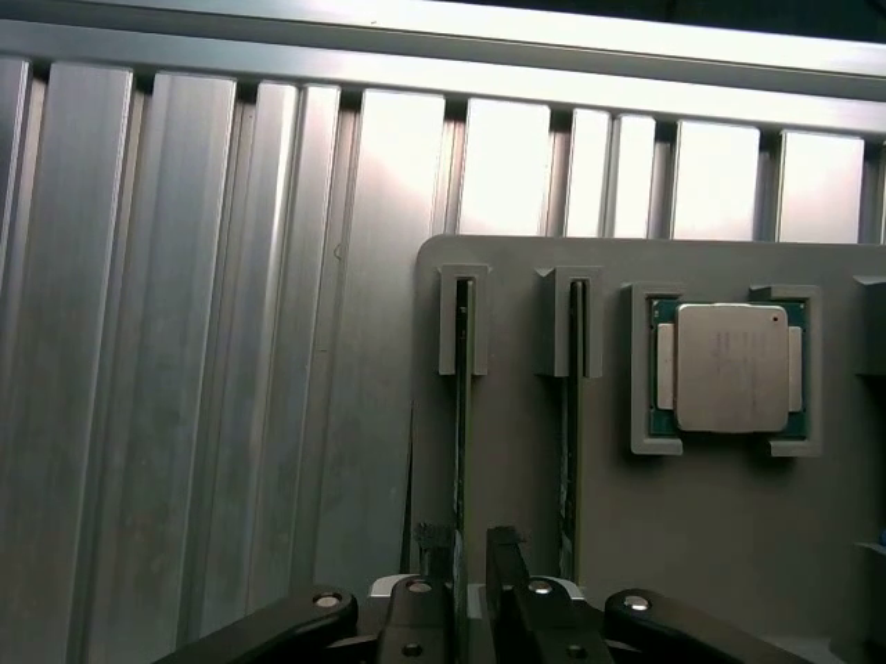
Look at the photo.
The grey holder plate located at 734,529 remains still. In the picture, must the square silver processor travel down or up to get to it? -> Down.
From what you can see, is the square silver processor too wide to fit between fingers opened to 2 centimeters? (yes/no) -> Yes.
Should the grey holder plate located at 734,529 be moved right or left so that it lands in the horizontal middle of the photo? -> Left.
